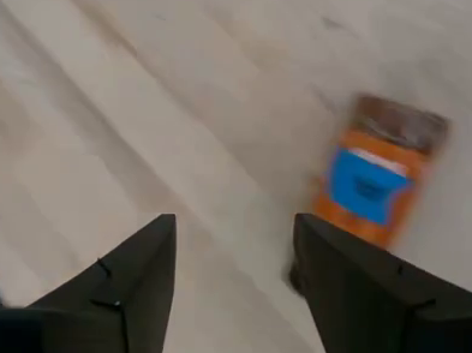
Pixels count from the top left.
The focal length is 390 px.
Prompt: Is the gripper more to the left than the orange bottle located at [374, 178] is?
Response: Yep

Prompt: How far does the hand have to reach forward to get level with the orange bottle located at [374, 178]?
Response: Approx. 67 mm.

